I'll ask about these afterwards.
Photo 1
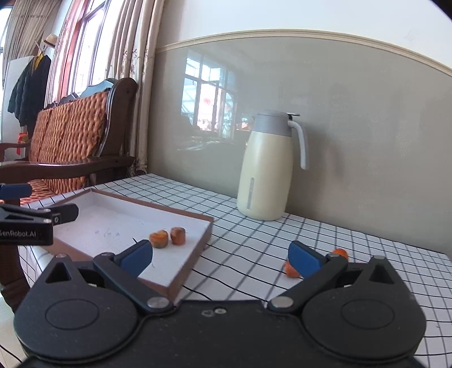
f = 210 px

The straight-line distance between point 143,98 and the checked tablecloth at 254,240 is 72.9 cm.
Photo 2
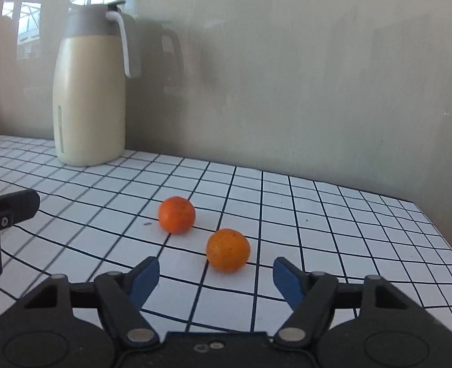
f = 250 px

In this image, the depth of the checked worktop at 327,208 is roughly 36.6 cm.
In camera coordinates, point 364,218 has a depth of 35.2 cm.
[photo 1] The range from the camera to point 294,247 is 12.4 cm.
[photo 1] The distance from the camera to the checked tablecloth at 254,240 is 43.5 cm.
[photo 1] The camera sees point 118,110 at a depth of 75.2 cm.
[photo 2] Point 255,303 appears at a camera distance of 19.6 cm.
